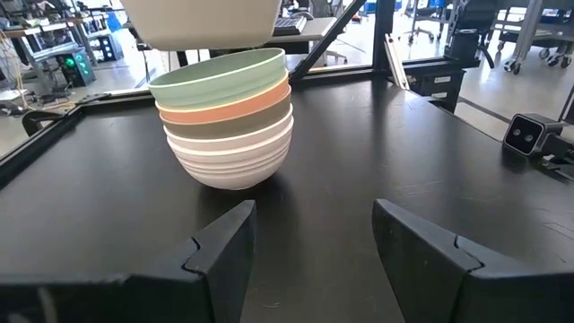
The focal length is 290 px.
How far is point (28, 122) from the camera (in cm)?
58.1
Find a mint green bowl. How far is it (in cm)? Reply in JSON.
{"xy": [226, 79], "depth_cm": 26.5}
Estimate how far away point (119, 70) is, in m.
5.00
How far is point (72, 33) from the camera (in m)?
4.62
